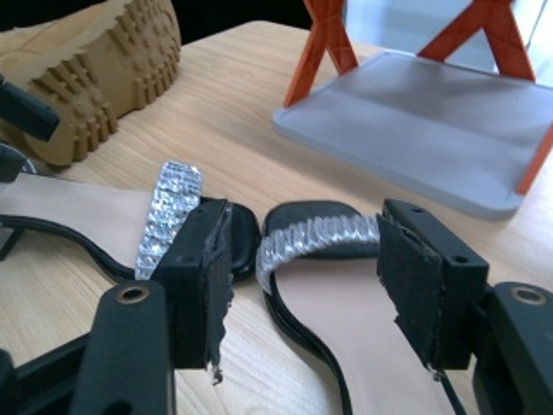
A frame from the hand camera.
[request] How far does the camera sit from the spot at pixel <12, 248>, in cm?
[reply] roughly 28.1 centimeters
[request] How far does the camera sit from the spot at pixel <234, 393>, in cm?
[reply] roughly 19.7 centimeters
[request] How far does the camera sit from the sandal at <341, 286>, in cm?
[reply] roughly 22.8 centimeters
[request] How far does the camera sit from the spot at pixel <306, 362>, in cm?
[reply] roughly 20.8 centimeters
